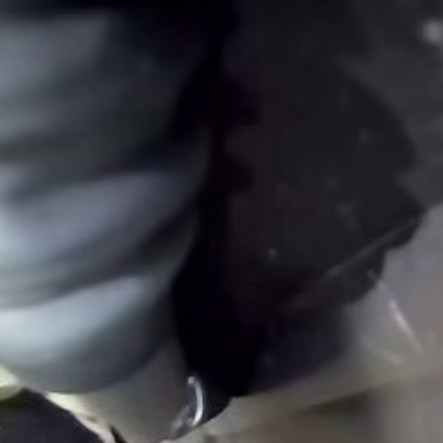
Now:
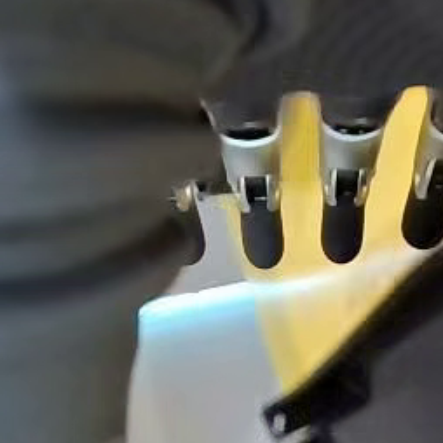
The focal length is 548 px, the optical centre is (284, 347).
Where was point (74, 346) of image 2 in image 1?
on the gripper
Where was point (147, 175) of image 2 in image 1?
on the gripper
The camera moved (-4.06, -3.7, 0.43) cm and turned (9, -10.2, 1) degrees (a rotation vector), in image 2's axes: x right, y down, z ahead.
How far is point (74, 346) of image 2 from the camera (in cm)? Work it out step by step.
Match in image 1: it moves with the camera, so can't triangulate
Estimated depth ~ 6.3 cm
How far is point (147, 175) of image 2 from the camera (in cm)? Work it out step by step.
Match in image 1: it moves with the camera, so can't triangulate
Estimated depth ~ 5.8 cm
